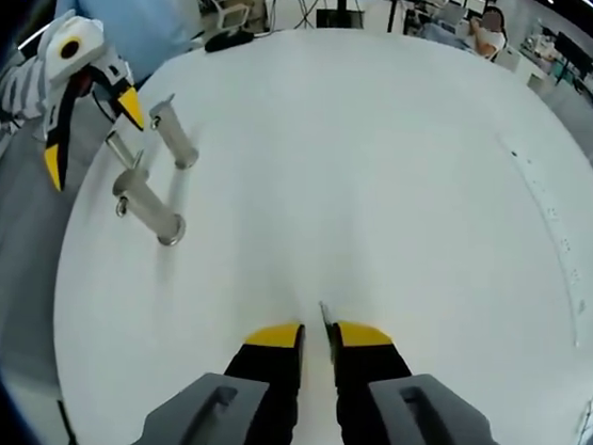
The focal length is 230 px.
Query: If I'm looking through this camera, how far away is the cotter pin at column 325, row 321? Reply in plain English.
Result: The depth of the cotter pin at column 325, row 321 is 12.3 centimeters.
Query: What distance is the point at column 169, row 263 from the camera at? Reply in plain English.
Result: The distance between the lens and the point at column 169, row 263 is 14.7 centimeters.
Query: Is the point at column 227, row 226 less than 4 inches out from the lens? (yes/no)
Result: No
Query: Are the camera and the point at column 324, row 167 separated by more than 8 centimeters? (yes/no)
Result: Yes
